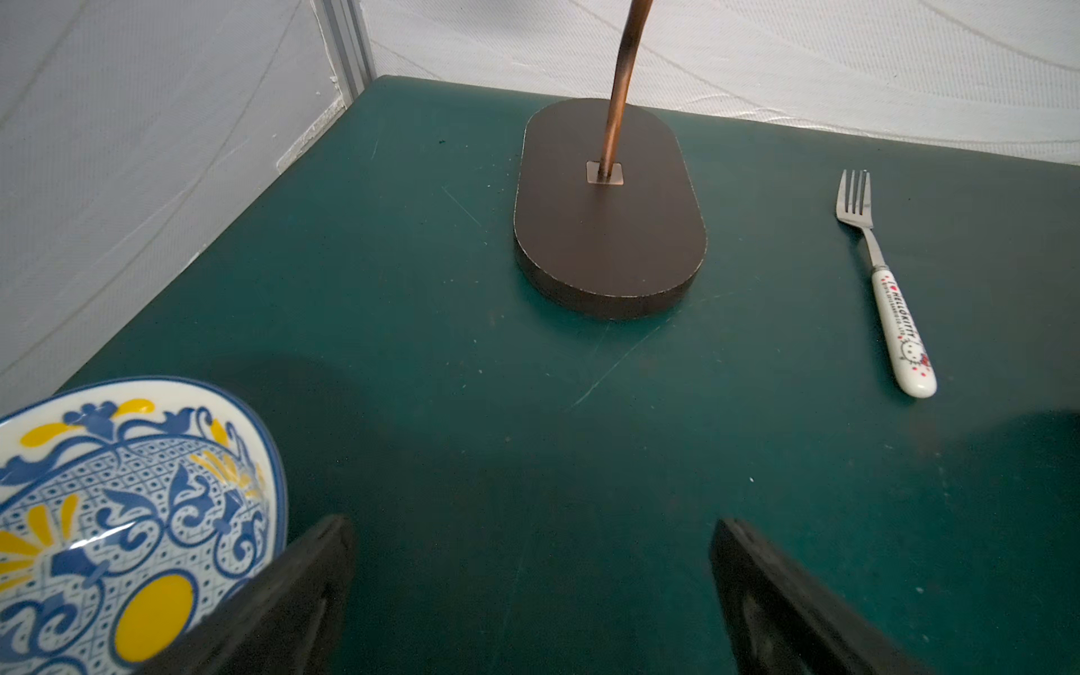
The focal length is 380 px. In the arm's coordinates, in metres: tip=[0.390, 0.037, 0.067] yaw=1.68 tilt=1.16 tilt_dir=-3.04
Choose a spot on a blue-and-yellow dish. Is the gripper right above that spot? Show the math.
Blue-and-yellow dish: pixel (116, 497)
Going straight down, the gripper lands at: (531, 582)
Error right in the image ≈ -0.153 m
Error up in the image ≈ 0.022 m
Image right, in the arm's axes = (cos(yaw), sin(yaw)) = (cos(1.68), sin(1.68)) = (-0.109, 0.994)
Image up, in the arm's axes = (-sin(yaw), cos(yaw)) = (-0.994, -0.109)
Move = error right * image right + error up * image up = -0.153 * (-0.109, 0.994) + 0.022 * (-0.994, -0.109) = (-0.005, -0.154) m
New position = tip + move = (0.390, 0.037) + (-0.005, -0.154) = (0.385, -0.117) m
Distance to move = sqrt((-0.005)^2 + (-0.154)^2) = 0.154 m
Lined up (within 0.02 m)? 0.154 >= 0.02, so no
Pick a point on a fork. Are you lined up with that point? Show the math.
Fork: pixel (889, 302)
Going straight down, the gripper lands at: (531, 582)
Error right in the image ≈ 0.211 m
Error up in the image ≈ 0.131 m
Image right, in the arm's axes = (cos(yaw), sin(yaw)) = (cos(1.68), sin(1.68)) = (-0.109, 0.994)
Image up, in the arm's axes = (-sin(yaw), cos(yaw)) = (-0.994, -0.109)
Move = error right * image right + error up * image up = 0.211 * (-0.109, 0.994) + 0.131 * (-0.994, -0.109) = (-0.153, 0.195) m
New position = tip + move = (0.390, 0.037) + (-0.153, 0.195) = (0.237, 0.232) m
Distance to move = sqrt((-0.153)^2 + 0.195^2) = 0.248 m
Lined up (within 0.02 m)? 0.248 >= 0.02, so no
